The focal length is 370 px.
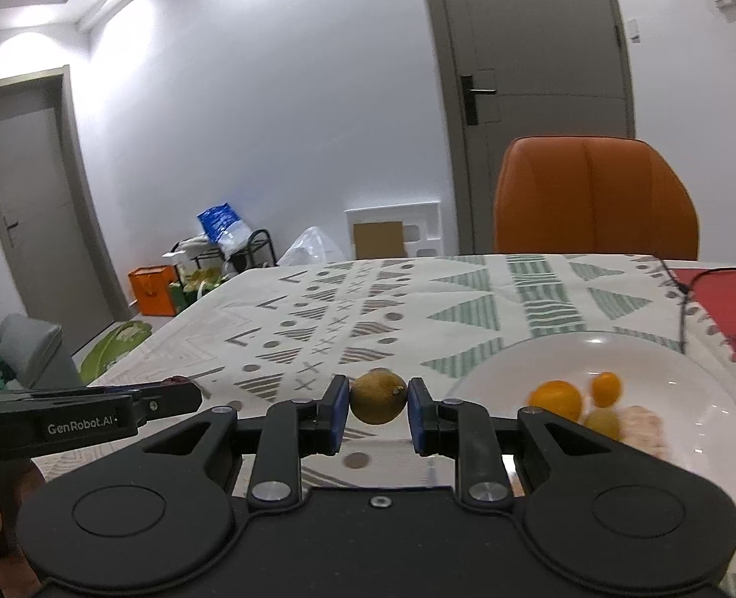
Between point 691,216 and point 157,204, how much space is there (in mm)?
2635

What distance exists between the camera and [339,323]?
1.347 feet

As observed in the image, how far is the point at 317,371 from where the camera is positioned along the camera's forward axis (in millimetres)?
324

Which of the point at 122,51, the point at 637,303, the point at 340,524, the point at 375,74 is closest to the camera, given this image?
the point at 340,524

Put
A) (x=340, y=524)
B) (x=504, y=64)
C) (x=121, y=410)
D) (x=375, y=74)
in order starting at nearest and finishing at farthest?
(x=340, y=524), (x=121, y=410), (x=504, y=64), (x=375, y=74)

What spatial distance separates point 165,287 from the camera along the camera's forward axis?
2202mm

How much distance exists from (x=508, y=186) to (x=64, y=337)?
9.150 feet

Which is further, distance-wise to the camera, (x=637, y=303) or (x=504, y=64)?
(x=504, y=64)

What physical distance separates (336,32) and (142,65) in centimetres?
133.5

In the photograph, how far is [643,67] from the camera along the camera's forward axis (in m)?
0.977

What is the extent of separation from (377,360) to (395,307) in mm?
98

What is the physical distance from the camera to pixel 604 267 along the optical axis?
0.420 meters

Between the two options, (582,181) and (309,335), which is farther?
(582,181)

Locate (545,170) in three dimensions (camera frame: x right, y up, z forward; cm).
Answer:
(35.5, 25.9, 65.0)

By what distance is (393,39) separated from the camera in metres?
1.366

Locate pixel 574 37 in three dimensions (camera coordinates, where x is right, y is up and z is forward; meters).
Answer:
(0.891, 1.148, 1.129)

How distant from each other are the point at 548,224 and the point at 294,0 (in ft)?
5.445

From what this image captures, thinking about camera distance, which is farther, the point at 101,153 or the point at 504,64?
the point at 101,153

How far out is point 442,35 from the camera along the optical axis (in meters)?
1.302

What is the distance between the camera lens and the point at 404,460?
9.04 inches

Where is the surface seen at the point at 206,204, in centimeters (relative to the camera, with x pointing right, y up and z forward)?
(-96.8, 56.1, 201.7)

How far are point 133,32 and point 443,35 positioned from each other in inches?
78.32

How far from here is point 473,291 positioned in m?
0.419
